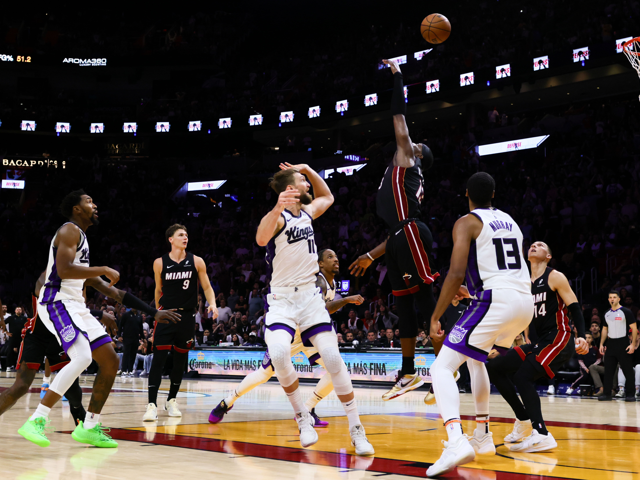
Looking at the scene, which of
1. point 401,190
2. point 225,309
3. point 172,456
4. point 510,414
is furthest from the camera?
point 225,309

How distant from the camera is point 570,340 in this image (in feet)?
21.4

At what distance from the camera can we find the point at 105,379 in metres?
5.44

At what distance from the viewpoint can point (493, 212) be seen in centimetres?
493

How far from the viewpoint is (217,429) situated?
22.0 ft

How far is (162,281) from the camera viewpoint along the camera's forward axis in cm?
813

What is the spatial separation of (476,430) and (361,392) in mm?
7311

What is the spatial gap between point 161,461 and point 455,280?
246cm

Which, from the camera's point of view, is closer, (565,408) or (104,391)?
(104,391)

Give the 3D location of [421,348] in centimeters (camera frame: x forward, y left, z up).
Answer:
(1361, -211, -226)

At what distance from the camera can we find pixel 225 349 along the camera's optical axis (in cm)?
1703

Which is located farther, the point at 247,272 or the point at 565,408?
the point at 247,272

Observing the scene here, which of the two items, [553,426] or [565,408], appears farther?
[565,408]

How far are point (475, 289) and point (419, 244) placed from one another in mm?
1211

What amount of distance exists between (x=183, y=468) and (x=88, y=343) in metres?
1.57

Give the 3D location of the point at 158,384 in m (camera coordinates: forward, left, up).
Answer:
(7.65, 1.89, -1.70)

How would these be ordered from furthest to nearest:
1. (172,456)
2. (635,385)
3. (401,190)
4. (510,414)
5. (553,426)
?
1. (635,385)
2. (510,414)
3. (553,426)
4. (401,190)
5. (172,456)

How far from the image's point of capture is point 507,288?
4668 mm

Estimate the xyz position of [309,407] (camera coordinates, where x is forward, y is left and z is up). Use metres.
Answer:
(7.03, 0.11, -1.80)

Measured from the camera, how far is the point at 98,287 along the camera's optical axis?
5890mm

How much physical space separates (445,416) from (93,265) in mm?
24279

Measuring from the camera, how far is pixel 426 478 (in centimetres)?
416

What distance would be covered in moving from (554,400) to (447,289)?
8.08 metres
